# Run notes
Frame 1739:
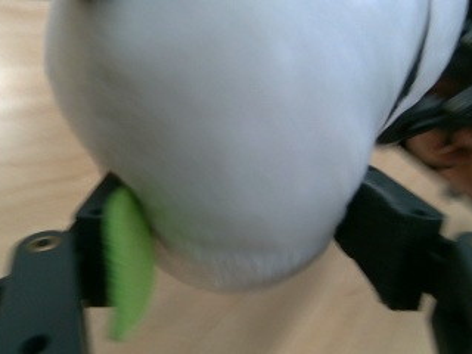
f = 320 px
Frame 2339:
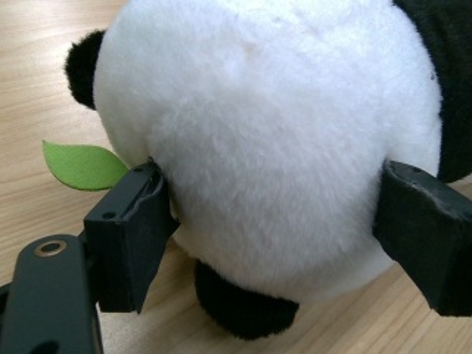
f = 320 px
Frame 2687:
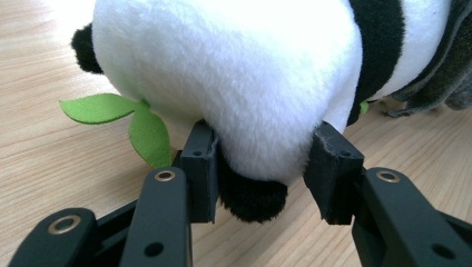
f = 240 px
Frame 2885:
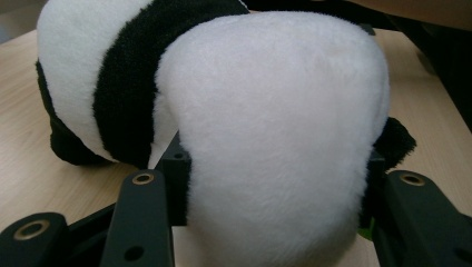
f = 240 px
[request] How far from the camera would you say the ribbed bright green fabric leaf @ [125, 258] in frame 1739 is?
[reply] 7.2 centimeters.
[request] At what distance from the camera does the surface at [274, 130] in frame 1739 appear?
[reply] 7.1 centimeters.
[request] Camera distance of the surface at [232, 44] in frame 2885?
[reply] 7.7 centimeters.
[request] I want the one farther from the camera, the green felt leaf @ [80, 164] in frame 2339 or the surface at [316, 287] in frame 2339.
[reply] The green felt leaf @ [80, 164] in frame 2339.
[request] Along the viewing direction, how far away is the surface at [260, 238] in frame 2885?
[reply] 7.0 centimeters.
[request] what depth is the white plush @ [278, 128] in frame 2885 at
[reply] 6.9 centimeters.
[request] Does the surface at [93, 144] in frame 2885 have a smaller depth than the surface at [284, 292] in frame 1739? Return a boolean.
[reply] True
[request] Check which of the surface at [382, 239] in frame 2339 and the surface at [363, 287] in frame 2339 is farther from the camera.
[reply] The surface at [363, 287] in frame 2339.
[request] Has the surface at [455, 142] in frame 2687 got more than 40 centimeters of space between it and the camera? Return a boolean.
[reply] False
